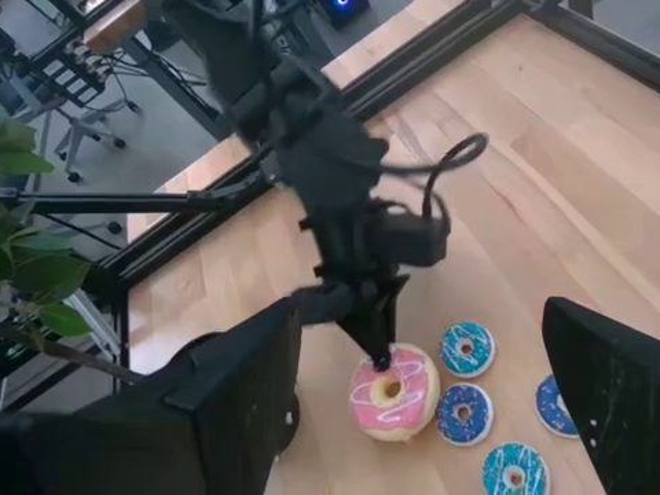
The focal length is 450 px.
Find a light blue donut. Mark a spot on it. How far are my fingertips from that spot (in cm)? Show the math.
Where the fingertips would meet: pixel (431, 323), depth ≈ 10.9 cm
Light blue donut: pixel (468, 365), depth ≈ 38.6 cm
Ahead = object depth - fingertip depth = 38.6 - 10.9 = 27.7 cm
Right of the fingertips ≈ 5.9 cm
Down from the fingertips ≈ 8.4 cm
Straight-line distance = √(ahead² + right² + down²) = √(27.7² + 5.9² + 8.4²) = 29.5 cm
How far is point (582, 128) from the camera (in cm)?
47.6
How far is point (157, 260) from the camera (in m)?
0.68
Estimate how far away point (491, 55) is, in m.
0.60
